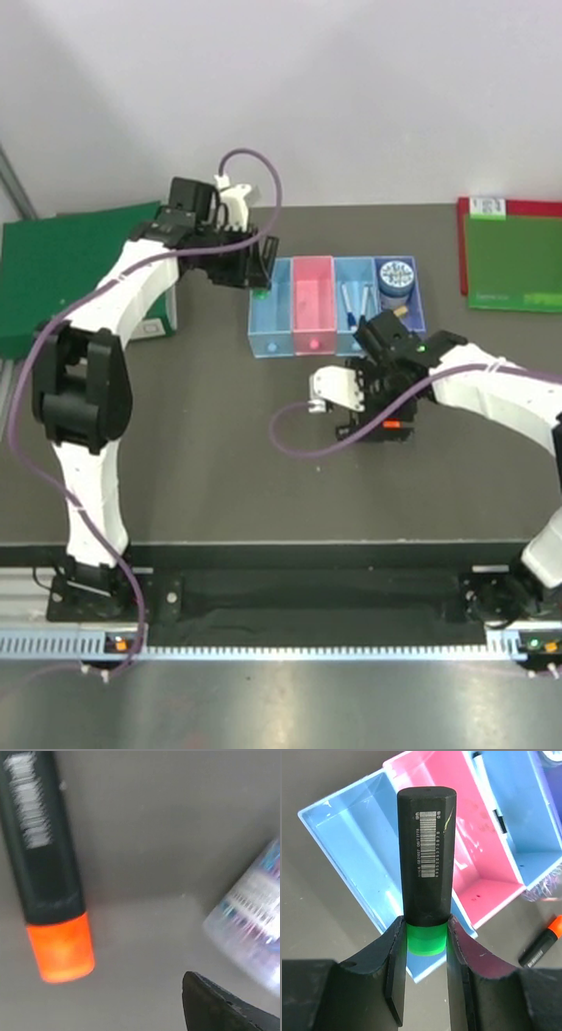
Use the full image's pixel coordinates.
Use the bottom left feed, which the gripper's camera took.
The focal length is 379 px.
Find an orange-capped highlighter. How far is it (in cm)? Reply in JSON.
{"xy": [40, 851], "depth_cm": 14.6}
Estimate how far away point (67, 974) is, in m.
0.178
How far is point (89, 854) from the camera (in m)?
0.166
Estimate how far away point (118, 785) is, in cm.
15.2
